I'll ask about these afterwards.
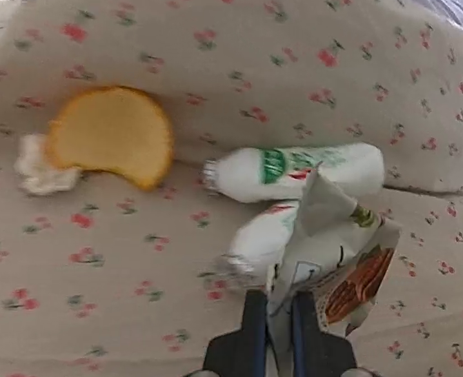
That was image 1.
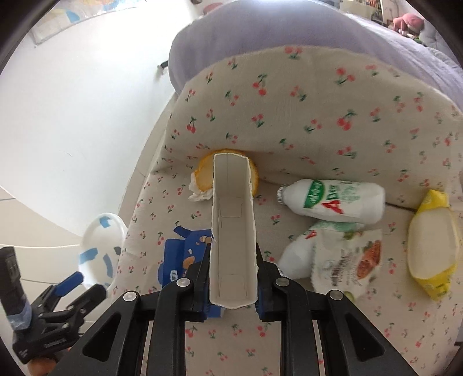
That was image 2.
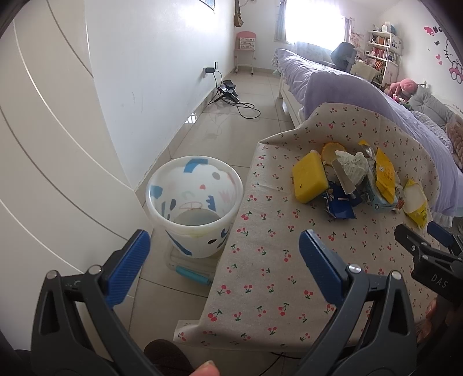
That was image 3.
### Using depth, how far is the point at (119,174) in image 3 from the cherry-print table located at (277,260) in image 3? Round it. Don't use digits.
thirty-eight centimetres

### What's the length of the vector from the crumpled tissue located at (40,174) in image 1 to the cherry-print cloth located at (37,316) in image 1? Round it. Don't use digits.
nine centimetres

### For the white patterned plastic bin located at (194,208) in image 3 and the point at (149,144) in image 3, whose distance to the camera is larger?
the point at (149,144) in image 3

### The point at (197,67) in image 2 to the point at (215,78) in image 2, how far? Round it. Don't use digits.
four centimetres

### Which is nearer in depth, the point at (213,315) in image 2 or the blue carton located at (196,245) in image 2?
the point at (213,315) in image 2

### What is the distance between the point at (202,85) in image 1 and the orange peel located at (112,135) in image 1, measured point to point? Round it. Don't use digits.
six centimetres

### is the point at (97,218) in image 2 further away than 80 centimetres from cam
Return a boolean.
false

